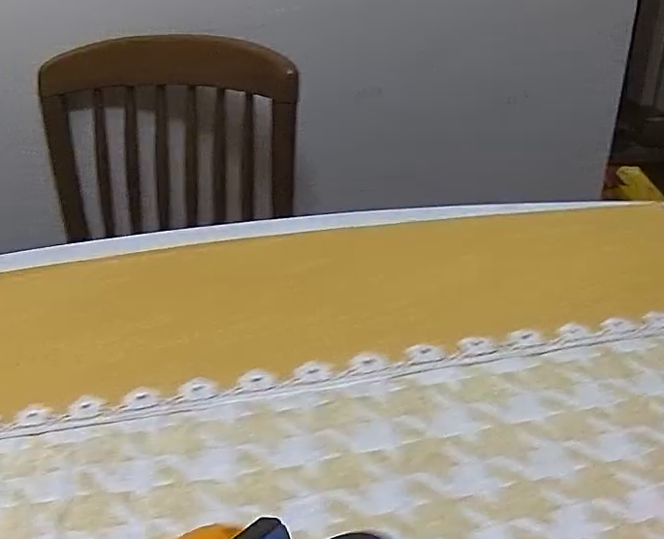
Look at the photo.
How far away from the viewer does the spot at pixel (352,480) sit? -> 0.365 m.
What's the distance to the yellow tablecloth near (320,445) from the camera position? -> 0.387 m.
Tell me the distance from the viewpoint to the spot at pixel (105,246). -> 0.574 m.
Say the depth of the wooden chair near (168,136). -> 1.158 m.
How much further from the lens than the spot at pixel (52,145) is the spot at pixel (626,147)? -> 1.512 m.
